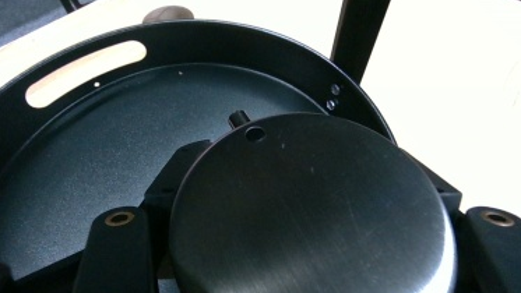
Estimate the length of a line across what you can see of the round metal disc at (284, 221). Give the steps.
Real span ≈ 6.4 cm
Opposite edges: (171, 221), (450, 221)
Apparent span = 450 - 171 = 279 px
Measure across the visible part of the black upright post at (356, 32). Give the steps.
Real span ≈ 2.3 cm
Opposite edges: (336, 26), (376, 39)
Apparent span = √((376 - 336)² + (39 - 26)²) = 42 px
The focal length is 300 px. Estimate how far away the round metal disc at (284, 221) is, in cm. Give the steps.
Depth = focal length × real span / apparent span = 300 × 6.4 / 279 = 6.9 cm
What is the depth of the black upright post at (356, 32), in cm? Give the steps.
Depth = focal length × real span / apparent span = 300 × 2.3 / 42 = 16.4 cm
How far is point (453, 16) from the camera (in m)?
0.281
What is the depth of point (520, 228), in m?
0.070
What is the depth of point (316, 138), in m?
0.084
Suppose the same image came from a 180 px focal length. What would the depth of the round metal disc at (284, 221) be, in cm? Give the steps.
Depth = focal length × real span / apparent span = 180 × 6.4 / 279 = 4.1 cm
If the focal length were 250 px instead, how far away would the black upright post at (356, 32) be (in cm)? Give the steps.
Depth = focal length × real span / apparent span = 250 × 2.3 / 42 = 13.7 cm
